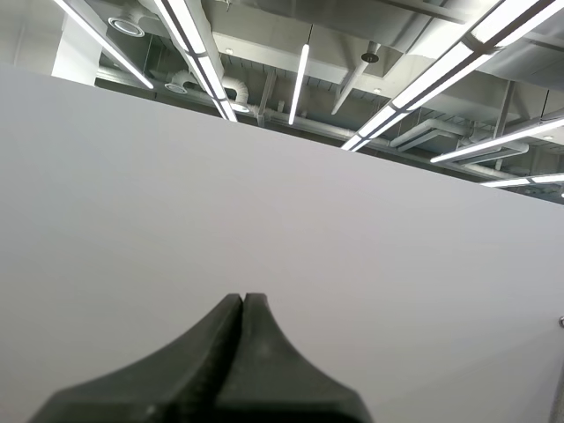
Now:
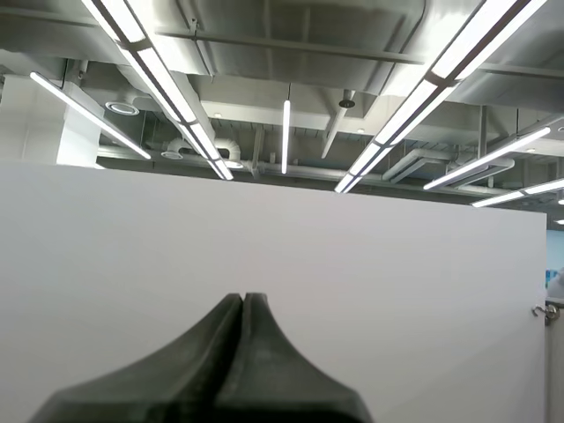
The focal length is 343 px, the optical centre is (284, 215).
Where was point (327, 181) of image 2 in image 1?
[333, 140]
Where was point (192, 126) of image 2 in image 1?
[200, 59]
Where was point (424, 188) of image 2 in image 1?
[431, 161]
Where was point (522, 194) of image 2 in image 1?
[528, 181]
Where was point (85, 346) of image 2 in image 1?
[48, 292]
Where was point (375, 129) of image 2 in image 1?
[394, 92]
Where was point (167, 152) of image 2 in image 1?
[171, 84]
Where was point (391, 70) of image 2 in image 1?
[426, 26]
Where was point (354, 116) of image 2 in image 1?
[373, 74]
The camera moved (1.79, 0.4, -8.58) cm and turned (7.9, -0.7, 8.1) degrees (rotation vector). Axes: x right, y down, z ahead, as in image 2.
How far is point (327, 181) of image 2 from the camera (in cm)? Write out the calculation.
In image 1: (333, 140)
Lens distortion: small
With the camera's turn undone = (333, 140) rotated by (-7.9, 0.7, -8.1) degrees = (329, 182)
Shift in x = 329 − 327 = 2 px, too small to triangulate
Depth ≈ 516.4 cm
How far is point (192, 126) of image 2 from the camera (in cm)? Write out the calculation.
In image 1: (200, 59)
Lens distortion: small
With the camera's turn undone = (200, 59) rotated by (-7.9, 0.7, -8.1) degrees = (192, 125)
Shift in y = 125 − 126 = -1 px, too small to triangulate
Depth ≈ 329.4 cm
